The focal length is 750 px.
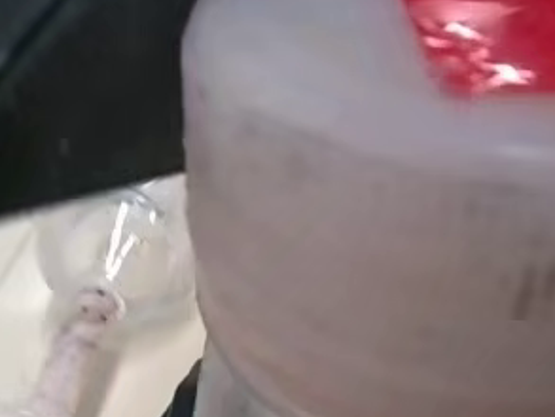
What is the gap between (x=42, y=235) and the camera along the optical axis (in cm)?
31.2

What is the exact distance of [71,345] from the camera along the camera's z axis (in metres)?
0.264

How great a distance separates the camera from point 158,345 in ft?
1.013

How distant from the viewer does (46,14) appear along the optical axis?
5.4 centimetres

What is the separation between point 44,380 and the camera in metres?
0.248

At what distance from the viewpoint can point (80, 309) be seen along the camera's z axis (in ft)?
0.923

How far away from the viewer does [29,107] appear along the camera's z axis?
55 mm

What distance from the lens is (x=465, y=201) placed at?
5.4cm
